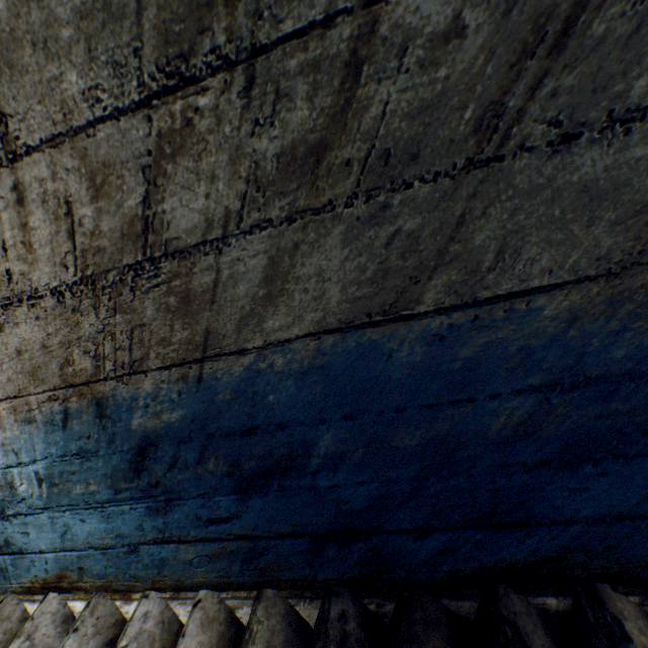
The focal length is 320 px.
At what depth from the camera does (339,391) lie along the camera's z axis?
2.84 ft

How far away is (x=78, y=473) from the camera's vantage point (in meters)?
1.18

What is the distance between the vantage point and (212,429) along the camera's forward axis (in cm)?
99

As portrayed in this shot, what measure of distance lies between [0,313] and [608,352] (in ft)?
5.01

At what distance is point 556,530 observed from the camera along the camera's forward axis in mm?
1015

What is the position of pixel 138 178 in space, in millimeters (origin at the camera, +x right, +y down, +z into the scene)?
(-382, -299, 667)

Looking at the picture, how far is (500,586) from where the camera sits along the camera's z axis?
1174 mm

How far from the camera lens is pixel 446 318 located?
29.0 inches

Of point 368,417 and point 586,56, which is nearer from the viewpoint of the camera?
point 586,56

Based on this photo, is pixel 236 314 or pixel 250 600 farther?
pixel 250 600

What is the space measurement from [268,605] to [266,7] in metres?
1.87

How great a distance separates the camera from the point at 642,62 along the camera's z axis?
0.50 metres

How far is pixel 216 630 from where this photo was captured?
1360 mm

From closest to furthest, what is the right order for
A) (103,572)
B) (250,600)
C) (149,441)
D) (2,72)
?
(2,72), (149,441), (250,600), (103,572)

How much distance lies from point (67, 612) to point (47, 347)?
164 cm

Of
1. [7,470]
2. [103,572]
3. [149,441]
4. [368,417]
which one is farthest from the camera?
[103,572]

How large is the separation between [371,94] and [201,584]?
6.28 feet

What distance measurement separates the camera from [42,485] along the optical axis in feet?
4.08

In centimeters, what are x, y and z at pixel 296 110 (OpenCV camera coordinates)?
(-5, -38, 58)

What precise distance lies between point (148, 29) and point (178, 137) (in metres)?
0.15

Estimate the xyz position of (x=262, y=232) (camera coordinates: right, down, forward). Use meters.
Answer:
(-0.13, -0.20, 0.69)

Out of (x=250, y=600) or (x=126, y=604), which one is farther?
(x=126, y=604)

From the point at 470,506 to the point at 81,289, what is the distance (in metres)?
1.27
